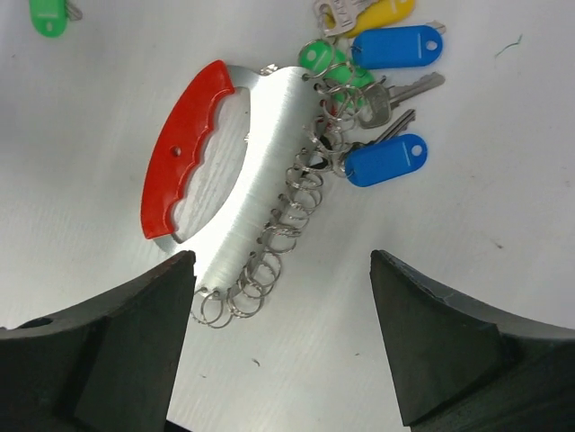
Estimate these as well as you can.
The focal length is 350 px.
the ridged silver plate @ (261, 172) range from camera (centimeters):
21.3
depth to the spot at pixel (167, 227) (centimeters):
22.1
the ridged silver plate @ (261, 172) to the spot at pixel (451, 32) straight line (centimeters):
13.2
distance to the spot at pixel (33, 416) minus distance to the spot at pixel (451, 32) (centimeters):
-13.4
